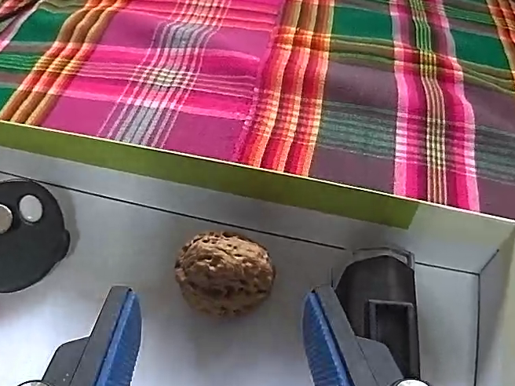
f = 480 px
If you rotated the image a half turn, which side of the black disc would the dark block at [378, 297] be on, right or left?
=> Left
If the dark block at [378, 297] and the walnut swapped places, which way would the dark block at [378, 297] have to move across the image, right or left?
=> Left
Suppose the arm on whichever side of the frame is closer handles the black disc. Is that the right-side arm?
=> No
